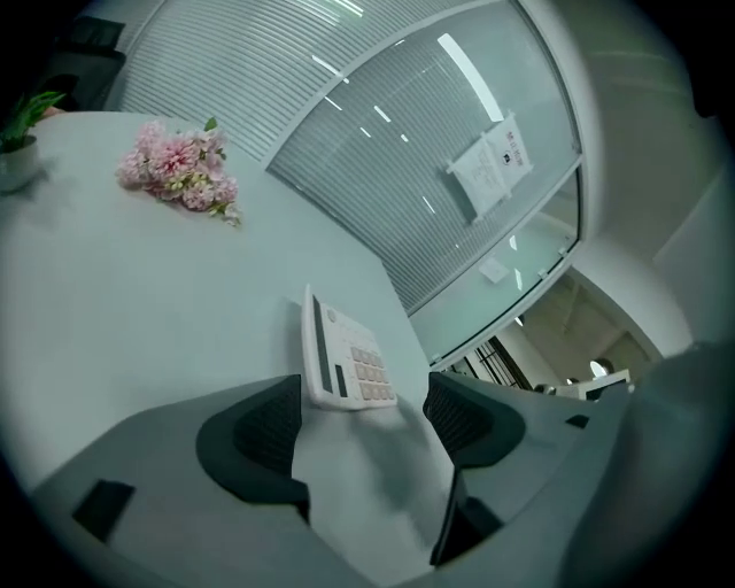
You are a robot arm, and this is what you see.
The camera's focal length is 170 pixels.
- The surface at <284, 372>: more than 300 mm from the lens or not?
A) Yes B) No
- B
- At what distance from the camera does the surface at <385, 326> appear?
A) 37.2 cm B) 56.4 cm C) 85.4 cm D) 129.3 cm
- A
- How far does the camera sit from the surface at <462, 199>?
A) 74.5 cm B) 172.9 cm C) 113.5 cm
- A
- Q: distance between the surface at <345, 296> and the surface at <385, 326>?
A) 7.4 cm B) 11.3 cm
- B
